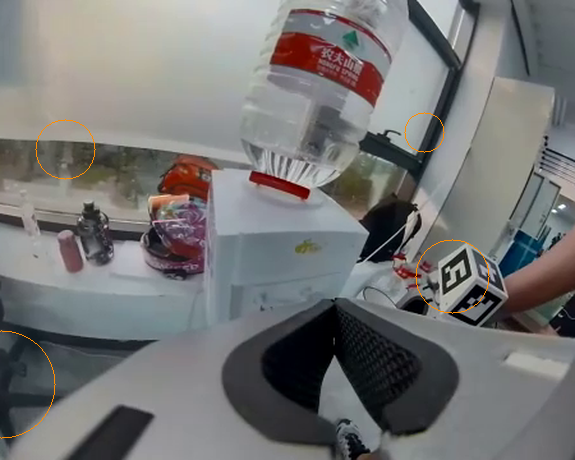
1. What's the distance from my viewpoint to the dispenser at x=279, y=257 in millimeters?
About 316 millimetres from the camera.
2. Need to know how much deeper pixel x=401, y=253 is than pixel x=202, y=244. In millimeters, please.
Close to 472 millimetres.
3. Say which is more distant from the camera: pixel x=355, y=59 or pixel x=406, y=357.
Pixel x=355, y=59 is the more distant one.
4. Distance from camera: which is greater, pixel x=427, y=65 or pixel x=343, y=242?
Pixel x=427, y=65, I'd say.
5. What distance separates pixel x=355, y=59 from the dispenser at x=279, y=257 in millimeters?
It's about 329 millimetres.
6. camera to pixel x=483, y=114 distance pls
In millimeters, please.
Around 677 millimetres.
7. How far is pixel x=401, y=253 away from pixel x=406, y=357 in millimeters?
Somewhere around 1295 millimetres.
